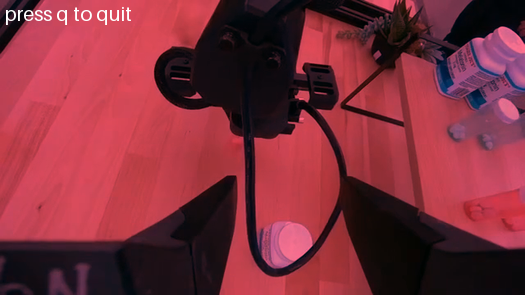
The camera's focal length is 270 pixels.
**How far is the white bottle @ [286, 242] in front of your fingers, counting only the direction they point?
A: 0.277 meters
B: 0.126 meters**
B

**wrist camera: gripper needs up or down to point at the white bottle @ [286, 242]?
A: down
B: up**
A

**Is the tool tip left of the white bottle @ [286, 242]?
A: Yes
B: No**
A

